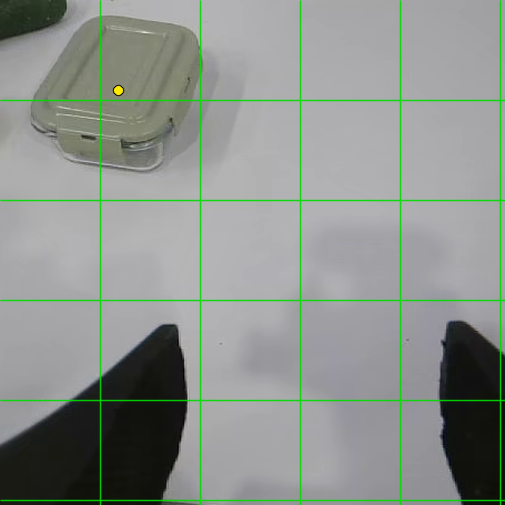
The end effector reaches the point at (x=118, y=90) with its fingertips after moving 13.7 cm to the left, 1.0 cm up and 32.3 cm forward.
